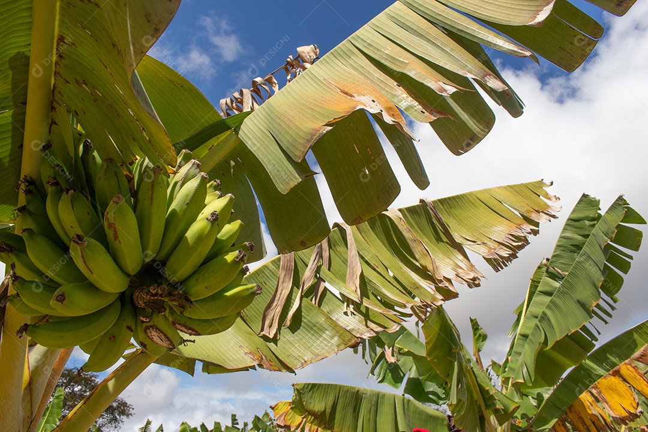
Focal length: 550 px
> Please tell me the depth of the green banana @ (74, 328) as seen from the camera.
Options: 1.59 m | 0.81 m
0.81 m
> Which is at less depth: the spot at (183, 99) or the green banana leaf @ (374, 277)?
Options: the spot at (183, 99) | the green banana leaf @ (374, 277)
the spot at (183, 99)
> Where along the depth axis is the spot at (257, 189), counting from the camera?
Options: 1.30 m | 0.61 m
1.30 m
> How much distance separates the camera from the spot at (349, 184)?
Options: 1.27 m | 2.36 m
1.27 m
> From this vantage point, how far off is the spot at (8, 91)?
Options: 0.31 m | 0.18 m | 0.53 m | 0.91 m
0.91 m
